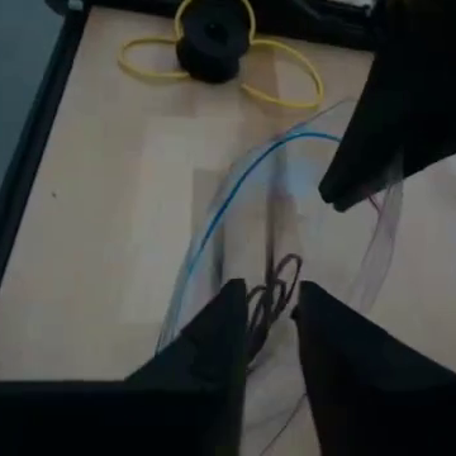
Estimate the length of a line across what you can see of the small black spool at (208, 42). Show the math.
Actual span ≈ 6.9 cm
Edge pixels: (177, 42), (248, 42)
Apparent span = 248 − 177 = 71 px
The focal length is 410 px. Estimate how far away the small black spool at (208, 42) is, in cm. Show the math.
Distance = focal length × actual span / apparent span = 410 × 6.9 / 71 = 39.8 cm
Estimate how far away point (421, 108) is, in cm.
13.5
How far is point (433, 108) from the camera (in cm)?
13.4
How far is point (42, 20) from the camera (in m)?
1.598
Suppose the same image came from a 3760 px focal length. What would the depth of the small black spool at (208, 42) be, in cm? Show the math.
Distance = focal length × actual span / apparent span = 3760 × 6.9 / 71 = 365.4 cm
